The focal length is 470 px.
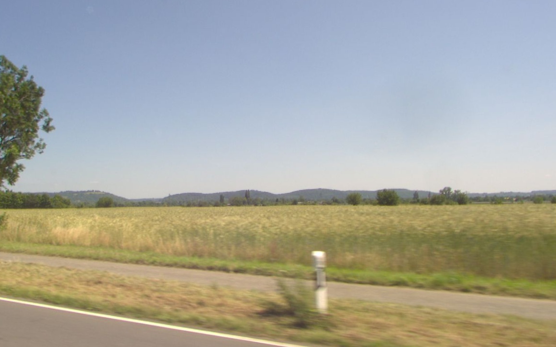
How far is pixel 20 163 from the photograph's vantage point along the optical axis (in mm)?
22665

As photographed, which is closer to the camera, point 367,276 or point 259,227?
point 367,276

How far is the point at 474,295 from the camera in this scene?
10.1m

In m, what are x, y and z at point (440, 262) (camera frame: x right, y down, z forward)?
(4.06, 2.20, 12.53)

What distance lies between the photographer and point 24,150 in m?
22.4

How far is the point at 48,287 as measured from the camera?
830 cm

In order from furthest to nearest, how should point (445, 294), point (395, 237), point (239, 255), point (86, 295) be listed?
point (239, 255)
point (395, 237)
point (445, 294)
point (86, 295)

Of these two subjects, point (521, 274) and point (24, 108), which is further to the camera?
point (24, 108)

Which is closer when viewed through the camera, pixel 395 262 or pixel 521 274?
pixel 521 274

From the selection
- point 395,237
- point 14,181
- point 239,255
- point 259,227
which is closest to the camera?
point 395,237

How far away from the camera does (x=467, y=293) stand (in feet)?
34.0

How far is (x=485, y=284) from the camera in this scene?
1058 centimetres

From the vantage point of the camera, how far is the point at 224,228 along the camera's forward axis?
16836mm

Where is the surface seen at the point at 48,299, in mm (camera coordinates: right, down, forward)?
(-3982, 2107, 7574)

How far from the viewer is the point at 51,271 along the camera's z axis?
11.1 m

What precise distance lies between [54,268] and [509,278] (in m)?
11.3

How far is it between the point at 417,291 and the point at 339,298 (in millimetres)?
2212

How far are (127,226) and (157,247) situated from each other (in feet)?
11.8

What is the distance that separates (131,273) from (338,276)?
5.34 meters

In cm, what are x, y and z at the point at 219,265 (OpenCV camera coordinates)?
(-169, 253, 1325)

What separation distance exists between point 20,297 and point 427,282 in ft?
27.9

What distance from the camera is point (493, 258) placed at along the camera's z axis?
482 inches

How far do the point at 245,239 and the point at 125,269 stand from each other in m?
4.76
